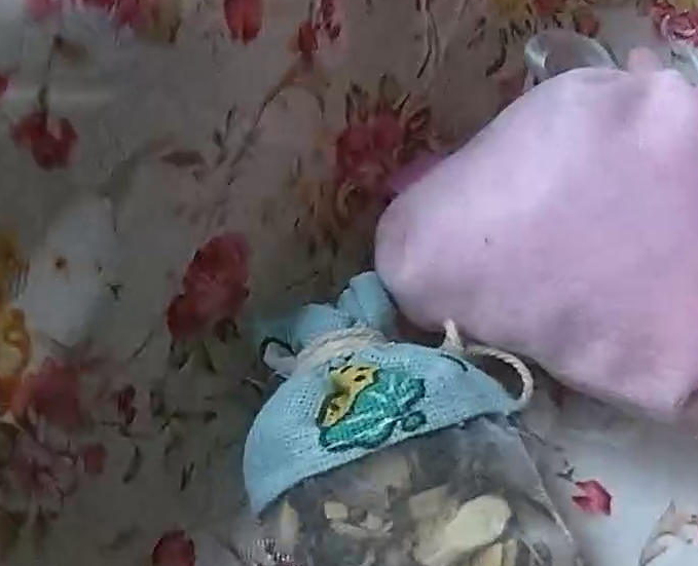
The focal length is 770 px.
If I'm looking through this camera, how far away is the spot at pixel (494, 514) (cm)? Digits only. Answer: 11.6
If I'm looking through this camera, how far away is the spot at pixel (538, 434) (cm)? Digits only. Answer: 16.7
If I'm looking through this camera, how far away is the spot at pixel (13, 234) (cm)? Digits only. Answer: 11.6
